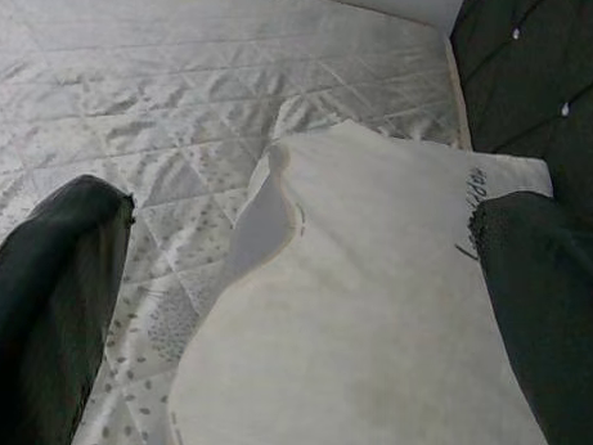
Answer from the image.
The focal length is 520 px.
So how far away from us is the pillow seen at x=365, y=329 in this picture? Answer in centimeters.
34.9
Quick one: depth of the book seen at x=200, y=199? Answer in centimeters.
not in frame
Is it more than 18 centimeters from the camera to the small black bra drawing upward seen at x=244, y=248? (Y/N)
not in the image
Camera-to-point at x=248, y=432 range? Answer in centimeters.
31.2
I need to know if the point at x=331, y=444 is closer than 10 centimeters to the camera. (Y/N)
N
